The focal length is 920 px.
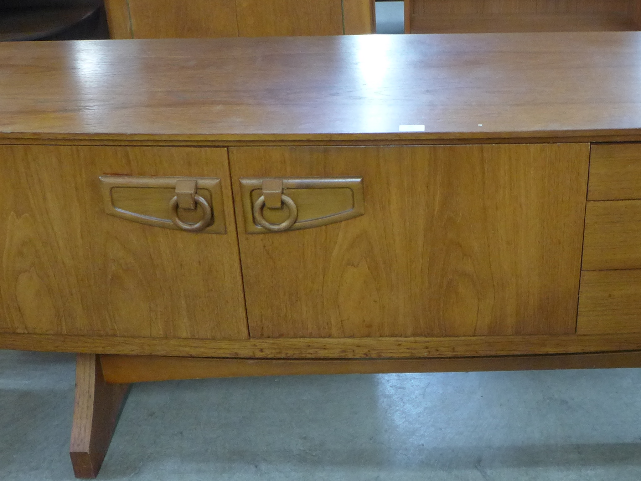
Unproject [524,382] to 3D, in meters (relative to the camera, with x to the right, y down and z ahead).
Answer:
(0.45, 0.31, 2.01)

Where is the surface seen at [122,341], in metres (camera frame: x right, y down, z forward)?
(-0.35, 0.18, 1.74)

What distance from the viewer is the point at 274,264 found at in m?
1.61

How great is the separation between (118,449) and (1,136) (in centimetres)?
71

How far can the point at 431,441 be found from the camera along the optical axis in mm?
1869

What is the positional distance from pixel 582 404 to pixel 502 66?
0.74 meters

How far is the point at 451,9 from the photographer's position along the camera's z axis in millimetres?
3457

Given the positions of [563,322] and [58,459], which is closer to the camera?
[563,322]

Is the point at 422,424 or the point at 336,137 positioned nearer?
the point at 336,137

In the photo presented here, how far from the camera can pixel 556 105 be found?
5.02ft

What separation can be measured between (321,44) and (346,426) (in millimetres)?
795

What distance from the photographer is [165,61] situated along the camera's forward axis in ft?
6.11

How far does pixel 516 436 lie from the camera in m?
1.86

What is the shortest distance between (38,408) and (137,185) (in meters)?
0.72

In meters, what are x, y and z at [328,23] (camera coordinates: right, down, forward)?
(0.03, -0.67, 2.81)

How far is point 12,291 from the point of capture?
1.70 metres

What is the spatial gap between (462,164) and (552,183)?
0.51 ft

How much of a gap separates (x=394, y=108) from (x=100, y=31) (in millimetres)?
2437

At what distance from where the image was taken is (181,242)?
161cm

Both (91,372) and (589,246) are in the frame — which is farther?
(91,372)

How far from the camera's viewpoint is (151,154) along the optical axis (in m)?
1.53
